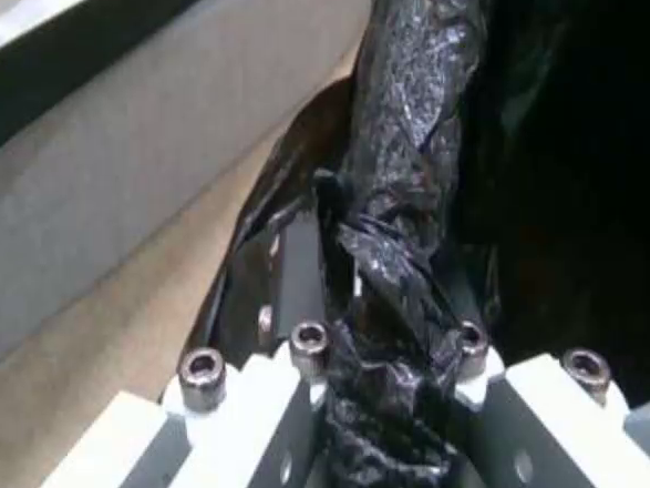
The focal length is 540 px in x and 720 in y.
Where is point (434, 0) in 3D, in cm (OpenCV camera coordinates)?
(2.5, -4.2, 12.4)

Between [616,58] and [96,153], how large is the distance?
45.3cm

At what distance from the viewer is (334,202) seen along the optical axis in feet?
0.413

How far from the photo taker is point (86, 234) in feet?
1.755

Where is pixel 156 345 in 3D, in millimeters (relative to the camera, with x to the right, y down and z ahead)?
(-166, 74, 536)

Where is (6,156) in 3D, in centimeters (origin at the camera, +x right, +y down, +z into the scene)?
(-26.2, -5.4, 43.5)

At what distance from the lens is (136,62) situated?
0.509 meters

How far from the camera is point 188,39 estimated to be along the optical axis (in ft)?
1.830

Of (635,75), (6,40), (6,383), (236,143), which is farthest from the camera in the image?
(236,143)

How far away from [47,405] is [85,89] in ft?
0.712

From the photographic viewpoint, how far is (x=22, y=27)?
350 millimetres

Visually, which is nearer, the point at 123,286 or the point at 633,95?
the point at 633,95

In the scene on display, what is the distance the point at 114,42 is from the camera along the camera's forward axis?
471 millimetres

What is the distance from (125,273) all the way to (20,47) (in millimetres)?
246

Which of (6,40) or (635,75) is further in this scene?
(6,40)

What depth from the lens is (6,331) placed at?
499mm

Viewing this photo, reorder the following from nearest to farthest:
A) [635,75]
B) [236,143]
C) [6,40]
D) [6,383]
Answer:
[635,75], [6,40], [6,383], [236,143]

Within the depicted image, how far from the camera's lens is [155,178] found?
586 mm

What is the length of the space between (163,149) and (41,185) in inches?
5.44

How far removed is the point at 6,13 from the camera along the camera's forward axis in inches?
13.40

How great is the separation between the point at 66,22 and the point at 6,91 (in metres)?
0.061

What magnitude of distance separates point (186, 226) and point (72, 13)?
25.5 cm

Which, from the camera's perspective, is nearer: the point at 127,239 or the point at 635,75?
the point at 635,75
